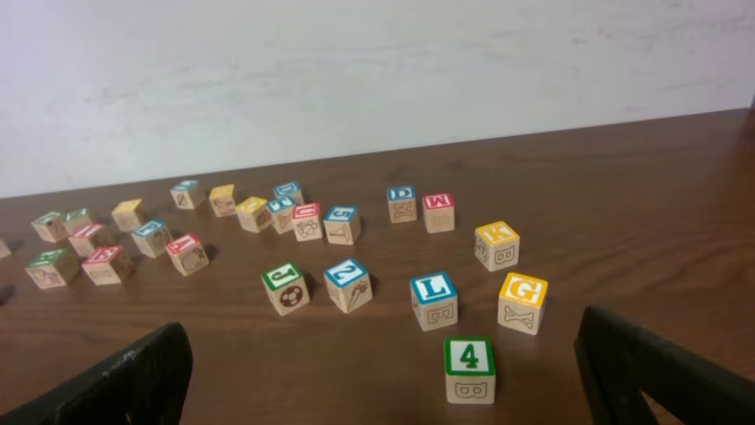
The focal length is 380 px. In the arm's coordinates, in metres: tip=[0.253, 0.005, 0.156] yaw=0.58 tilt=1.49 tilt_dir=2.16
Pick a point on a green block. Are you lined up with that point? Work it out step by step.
Green block: pixel (284, 273)
Spot straight below the gripper: below the image
Gap right in the image: about -0.098 m
Gap up in the image: about 0.205 m
Image right, in the arm's axes = (cos(yaw), sin(yaw)) = (cos(0.58), sin(0.58)) = (0.836, 0.548)
Image up, in the arm's axes = (-sin(yaw), cos(yaw)) = (-0.548, 0.836)
Move = gap right * image right + gap up * image up = -0.098 * (0.836, 0.548) + 0.205 * (-0.548, 0.836) = (-0.194, 0.118) m
Target = tip + move = (0.253, 0.005) + (-0.194, 0.118) = (0.059, 0.123) m
Distance to move = sqrt((-0.194)^2 + 0.118^2) = 0.227 m
Lined up (within 0.02 m)? 0.227 >= 0.02, so no
